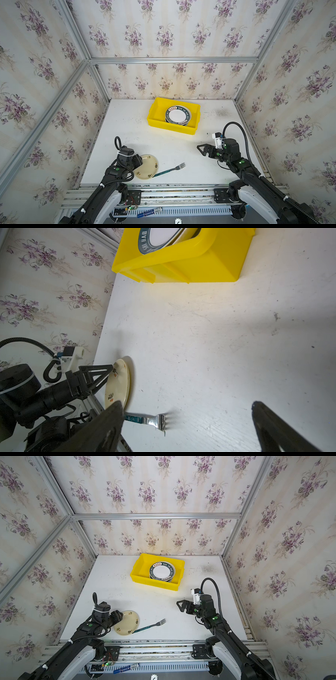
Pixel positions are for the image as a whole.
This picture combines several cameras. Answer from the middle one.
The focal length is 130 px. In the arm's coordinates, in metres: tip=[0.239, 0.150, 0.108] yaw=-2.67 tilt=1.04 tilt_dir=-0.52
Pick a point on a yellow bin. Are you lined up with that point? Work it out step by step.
Yellow bin: at (199, 265)
Spot straight below the gripper: (241, 396)
Gap right in the image ≈ -0.012 m
Gap up in the image ≈ 0.159 m
Image right, in the arm's axes = (cos(yaw), sin(yaw)) = (cos(-2.67), sin(-2.67)) = (-0.891, -0.454)
Image up, in the arm's axes = (-sin(yaw), cos(yaw)) = (0.454, -0.891)
Move = gap right × image right + gap up × image up = -0.012 × (-0.891, -0.454) + 0.159 × (0.454, -0.891) = (0.083, -0.136) m
New position = tip + move = (0.239, 0.150) + (0.083, -0.136) = (0.322, 0.014) m
Distance to move = √(0.083² + (-0.136)²) = 0.159 m
Lined up (within 0.02 m)? 0.159 ≥ 0.02, so no
